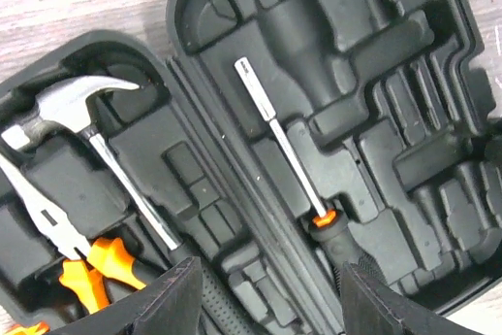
Q1. Is the separation between the screwdriver at 329,230 and the tool tip below 2 inches?
A1. No

Q2. how far ahead along the gripper direction is the moulded tool case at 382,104
I need it in inches.
A2. About 4.3 inches

Q3. How far is it, along the gripper's heading, from the fingertips to the hammer in inches?
A3. About 3.4 inches

